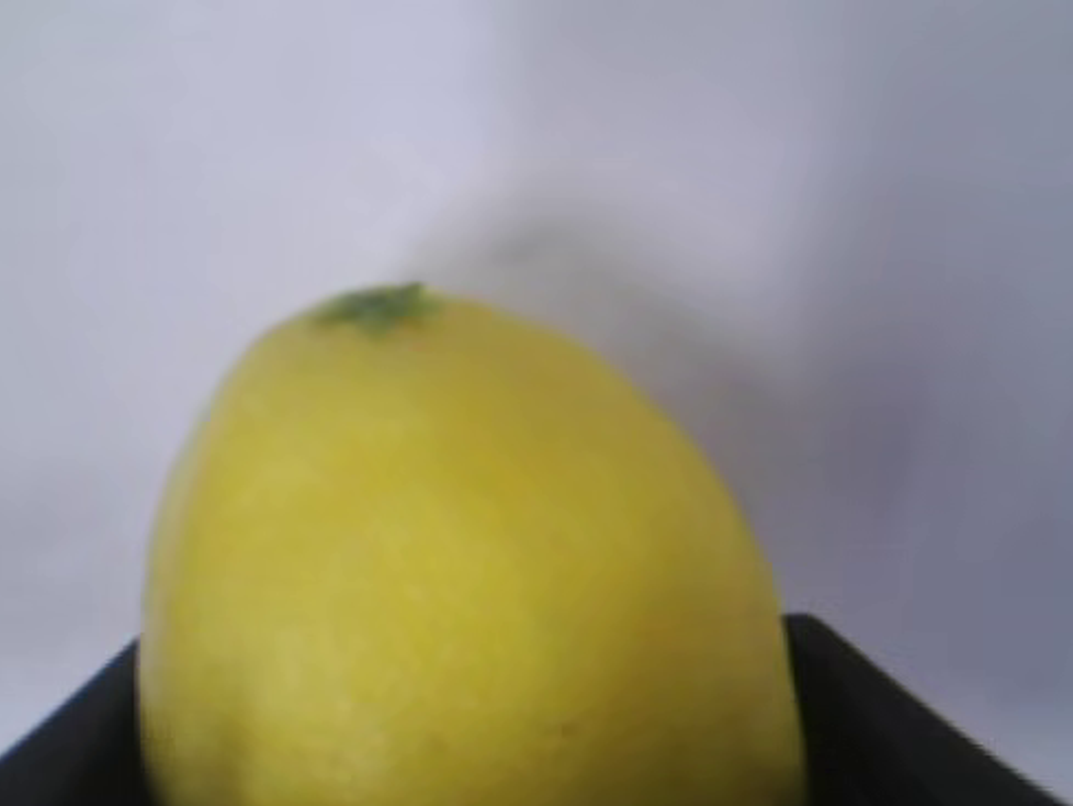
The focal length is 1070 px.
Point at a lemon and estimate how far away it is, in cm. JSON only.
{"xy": [475, 752], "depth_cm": 8.1}
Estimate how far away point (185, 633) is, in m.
0.090
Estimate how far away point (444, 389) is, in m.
0.088
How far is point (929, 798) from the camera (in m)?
0.081
